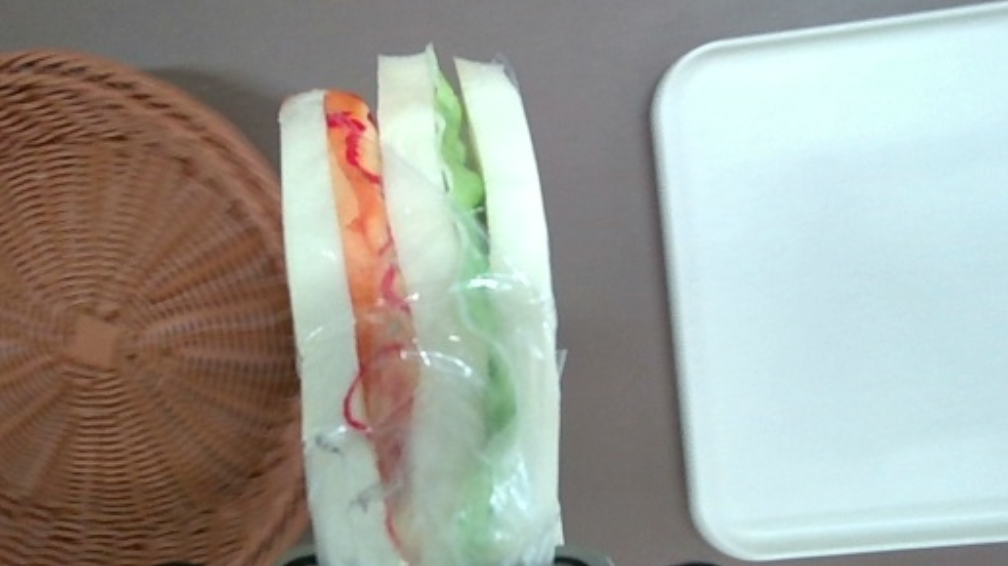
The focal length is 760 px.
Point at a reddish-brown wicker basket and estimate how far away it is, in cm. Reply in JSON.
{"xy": [69, 340], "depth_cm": 40.4}
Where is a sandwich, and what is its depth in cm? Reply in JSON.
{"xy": [420, 379], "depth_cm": 10.9}
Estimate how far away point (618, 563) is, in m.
0.411
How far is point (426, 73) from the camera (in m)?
0.131
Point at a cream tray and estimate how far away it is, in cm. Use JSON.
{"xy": [909, 270], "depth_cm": 37.4}
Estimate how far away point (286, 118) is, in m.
0.124
